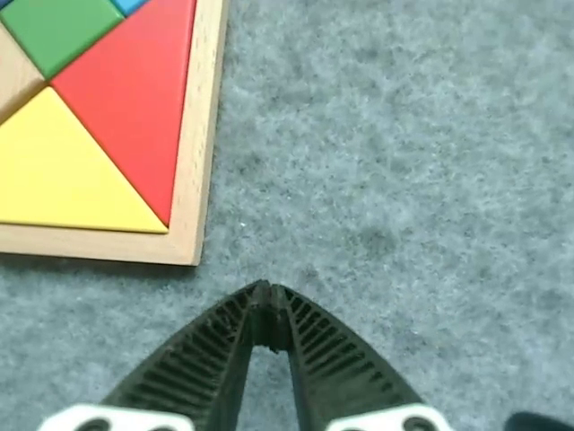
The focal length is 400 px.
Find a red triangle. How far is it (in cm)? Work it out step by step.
Location: (124, 87)
Endpoints: (63, 98), (181, 112)
Size in the image = sqrt((181 - 63)^2 + (112 - 98)^2) = 119 px
Real size ≈ 4.2 cm
Distance = focal length * real size / size in the image = 400 * 4.2 / 119 = 14.1 cm
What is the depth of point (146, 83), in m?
0.141
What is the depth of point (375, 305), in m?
0.136
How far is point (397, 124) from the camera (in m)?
0.145
